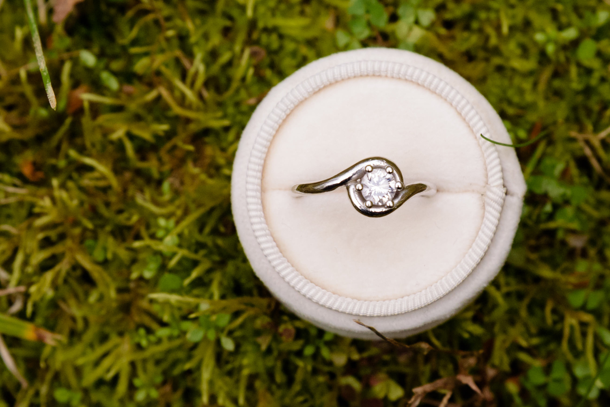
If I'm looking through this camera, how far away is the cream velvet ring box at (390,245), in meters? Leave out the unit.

0.093

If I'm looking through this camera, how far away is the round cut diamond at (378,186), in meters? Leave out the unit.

0.083

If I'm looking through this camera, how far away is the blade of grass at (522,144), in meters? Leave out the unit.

0.110

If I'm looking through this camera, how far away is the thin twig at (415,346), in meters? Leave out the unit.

0.106

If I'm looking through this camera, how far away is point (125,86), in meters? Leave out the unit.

0.128

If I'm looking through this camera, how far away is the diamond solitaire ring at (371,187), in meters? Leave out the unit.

0.084

